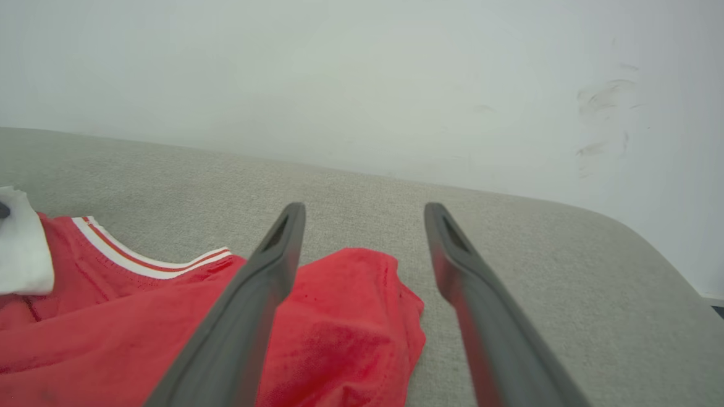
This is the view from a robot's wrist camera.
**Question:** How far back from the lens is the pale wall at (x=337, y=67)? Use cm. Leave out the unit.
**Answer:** 52.3

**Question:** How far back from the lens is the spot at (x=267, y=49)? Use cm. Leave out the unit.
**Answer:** 52.4

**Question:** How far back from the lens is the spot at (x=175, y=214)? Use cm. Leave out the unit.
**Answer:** 28.7

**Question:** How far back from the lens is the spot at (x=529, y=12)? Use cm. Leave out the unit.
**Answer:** 44.0

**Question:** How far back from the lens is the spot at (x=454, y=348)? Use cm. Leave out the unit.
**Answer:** 20.4

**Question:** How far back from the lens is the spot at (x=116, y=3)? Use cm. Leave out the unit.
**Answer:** 51.6

